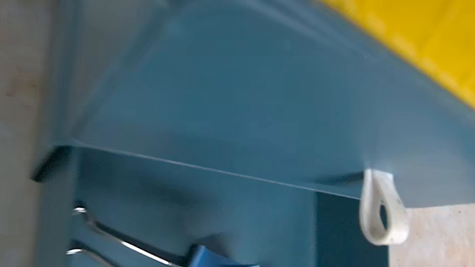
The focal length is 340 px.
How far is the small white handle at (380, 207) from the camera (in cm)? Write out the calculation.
Actual span ≈ 1.4 cm
Edge pixels: (359, 207), (404, 207)
Span in the image = 404 - 359 = 45 px
Depth = focal length · actual span / span in the image = 340 · 1.4 / 45 = 10.6 cm
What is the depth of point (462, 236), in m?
0.452
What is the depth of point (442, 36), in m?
0.046
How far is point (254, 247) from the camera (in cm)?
22.4
